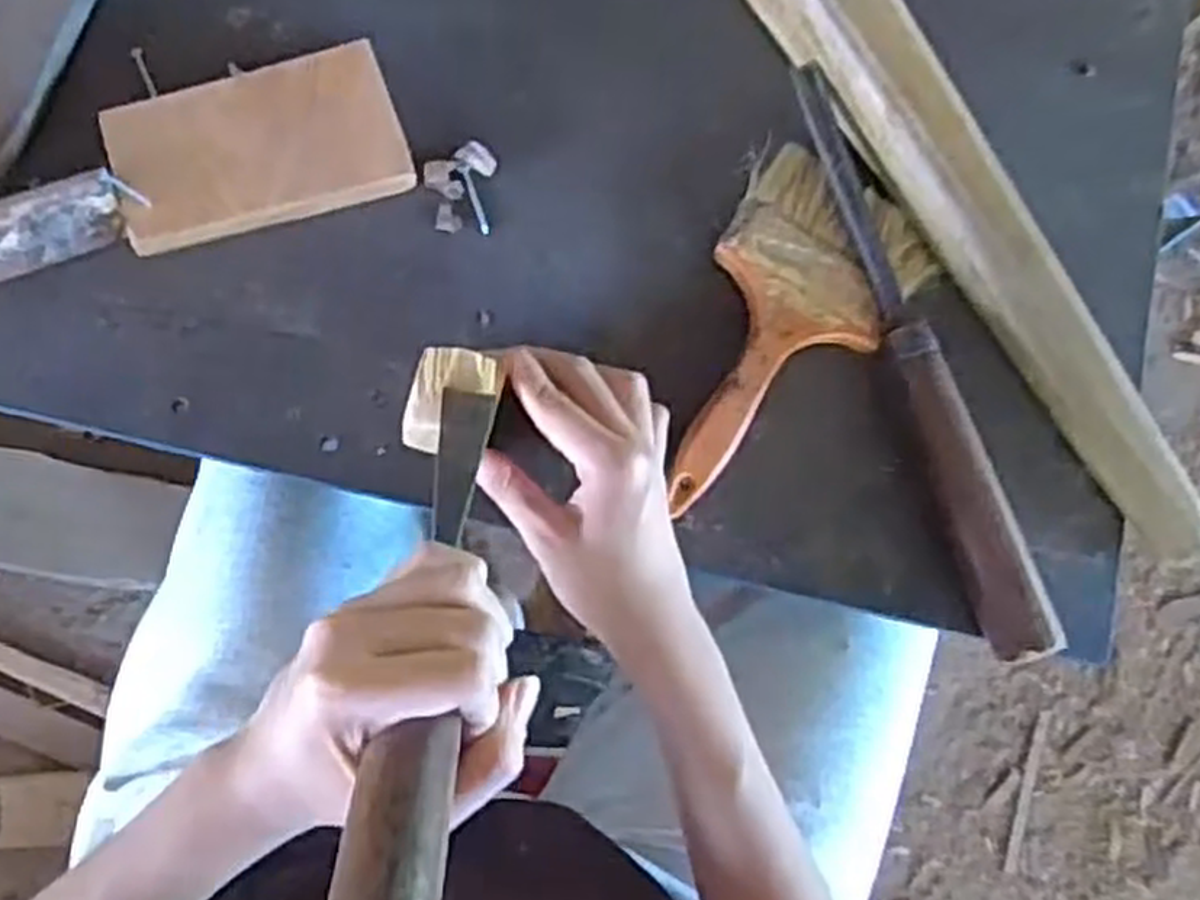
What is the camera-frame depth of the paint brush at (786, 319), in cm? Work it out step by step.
Edge pixels: (901, 213), (670, 510)
Real span parallel to the image plane ~ 17.8 cm
Span in the image = sqrt((901 - 670)**2 + (510 - 213)**2) = 376 px
Focal length ~ 1060 px
Depth = focal length * real span / span in the image = 1060 * 17.8 / 376 = 50.2 cm
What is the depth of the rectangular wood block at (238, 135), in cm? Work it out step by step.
Edge pixels: (116, 177), (393, 103)
Real span parallel to the image plane ~ 13.3 cm
Span in the image = sqrt((393 - 116)**2 + (177 - 103)**2) = 287 px
Depth = focal length * real span / span in the image = 1060 * 13.3 / 287 = 49.1 cm
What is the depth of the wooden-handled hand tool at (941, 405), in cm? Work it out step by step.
Edge pixels: (795, 67), (1032, 661)
Real span parallel to the image plane ~ 29.7 cm
Span in the image = sqrt((1032 - 795)**2 + (661 - 67)**2) = 640 px
Depth = focal length * real span / span in the image = 1060 * 29.7 / 640 = 49.2 cm
